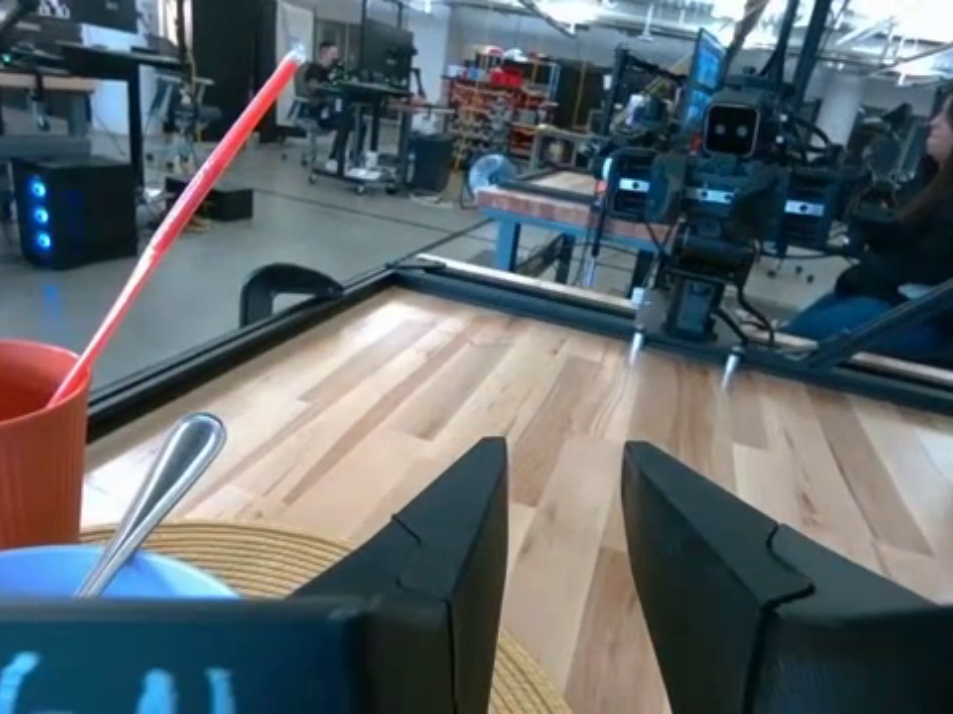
What offset, measured in the gripper's frame, separates the fingertips from the bowl @ (26, 574)? Answer in inches. left: 6.7, down: 3.1, forward: 2.9
What offset, measured in the gripper's frame, separates the fingertips from the red straw @ (193, 195)? Answer in inches. left: 5.6, up: 1.2, forward: 6.7
What offset, measured in the gripper's frame, separates the fingertips from the placemat @ (265, 558)? Answer in inches. left: 5.6, down: 6.0, forward: 7.1
